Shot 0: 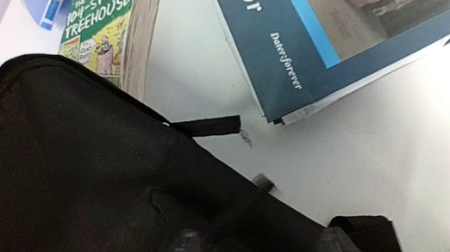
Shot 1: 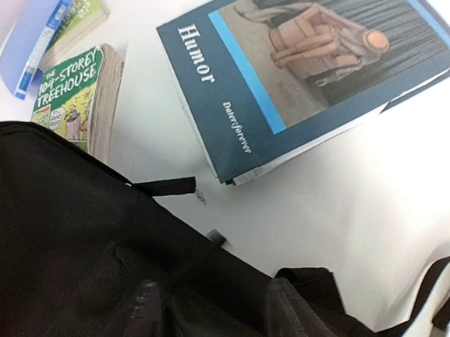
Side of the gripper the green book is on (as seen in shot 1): left
